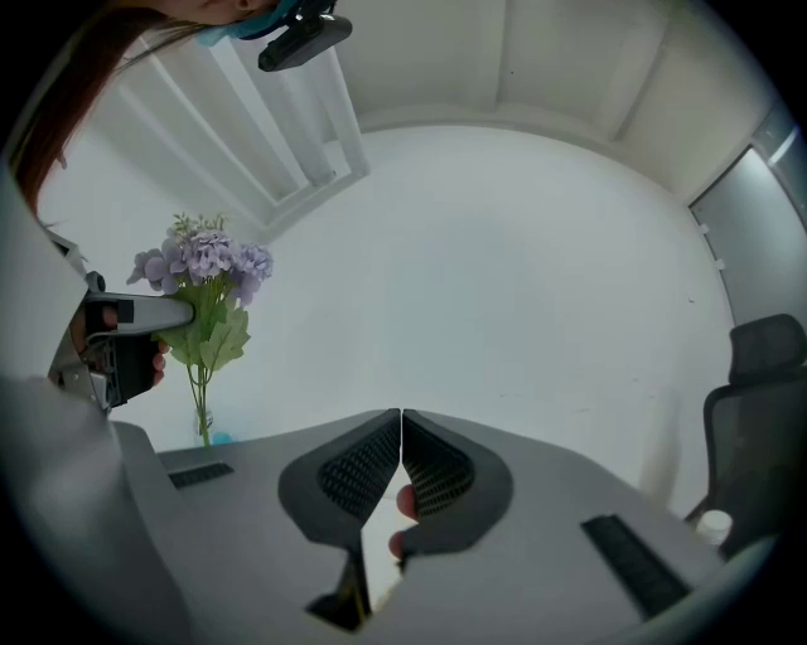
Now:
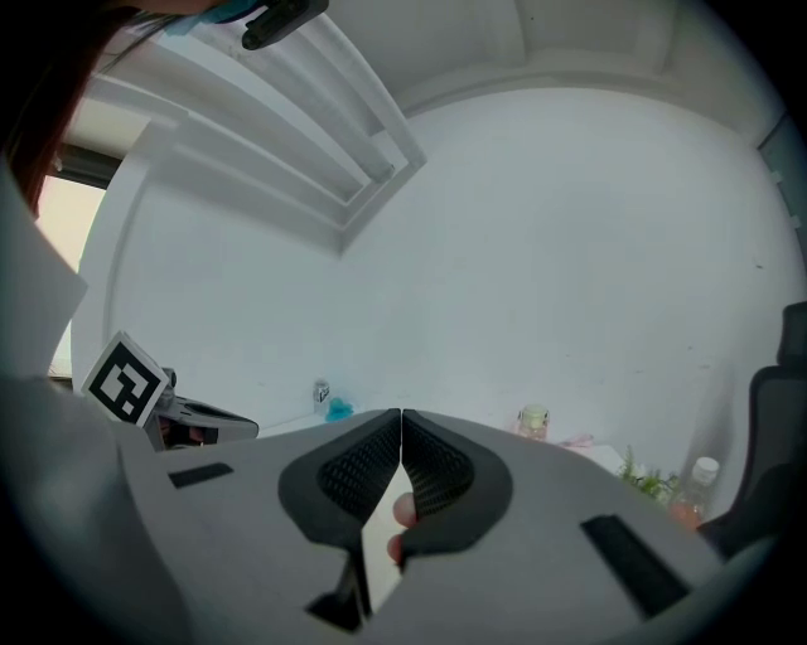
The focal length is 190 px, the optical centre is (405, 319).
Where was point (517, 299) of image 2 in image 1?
[447, 327]
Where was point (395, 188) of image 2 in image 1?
[331, 194]
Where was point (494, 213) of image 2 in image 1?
[431, 231]
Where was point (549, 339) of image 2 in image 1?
[483, 376]
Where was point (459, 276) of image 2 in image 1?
[381, 296]
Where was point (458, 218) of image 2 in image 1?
[390, 232]
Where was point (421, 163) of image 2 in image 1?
[364, 173]
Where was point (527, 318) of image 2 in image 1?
[458, 350]
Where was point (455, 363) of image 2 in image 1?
[368, 403]
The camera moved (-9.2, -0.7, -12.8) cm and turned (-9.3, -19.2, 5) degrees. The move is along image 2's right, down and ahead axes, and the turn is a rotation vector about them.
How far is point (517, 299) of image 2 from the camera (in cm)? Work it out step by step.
Same point in image 1: (447, 327)
Lens distortion: too large to triangulate
Estimated depth: about 59.3 cm
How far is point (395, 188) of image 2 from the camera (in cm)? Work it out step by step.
Same point in image 1: (331, 194)
Lens distortion: too large to triangulate
Estimated depth: about 87.6 cm
